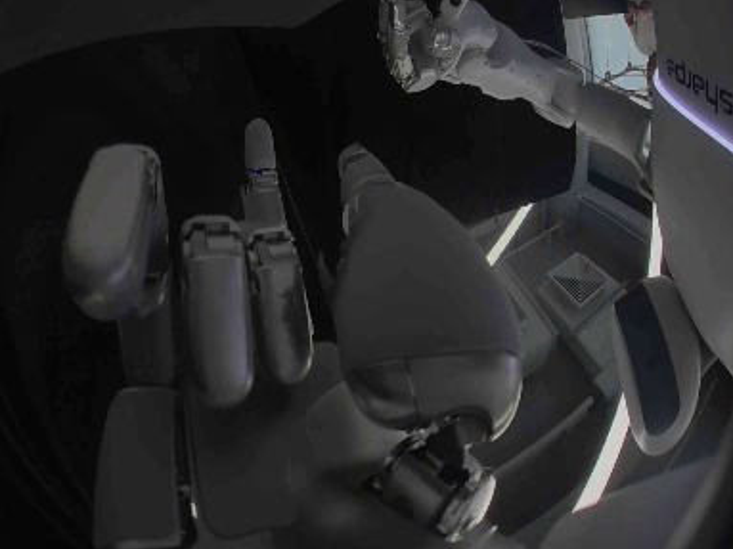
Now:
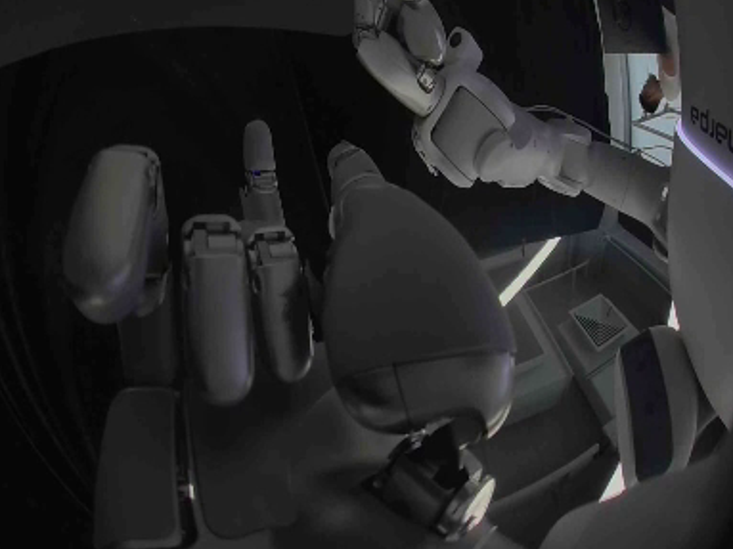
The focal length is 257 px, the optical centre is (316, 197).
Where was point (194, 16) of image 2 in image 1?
[123, 24]
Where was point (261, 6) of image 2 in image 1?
[196, 4]
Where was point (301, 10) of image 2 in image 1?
[241, 3]
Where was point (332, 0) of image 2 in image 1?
out of view
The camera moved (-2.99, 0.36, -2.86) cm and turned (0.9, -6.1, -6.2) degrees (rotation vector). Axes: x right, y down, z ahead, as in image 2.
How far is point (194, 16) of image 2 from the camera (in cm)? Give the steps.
Same point in image 1: (123, 24)
Lens distortion: too large to triangulate
Estimated depth ≈ 30.1 cm
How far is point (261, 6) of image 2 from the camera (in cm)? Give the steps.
Same point in image 1: (196, 4)
Lens distortion: too large to triangulate
Estimated depth ≈ 37.0 cm
